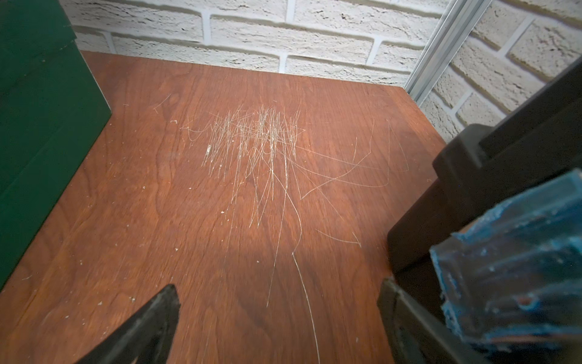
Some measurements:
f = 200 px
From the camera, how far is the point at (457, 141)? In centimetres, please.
12.2
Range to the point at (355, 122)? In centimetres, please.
30.9
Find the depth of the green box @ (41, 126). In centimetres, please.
16.2
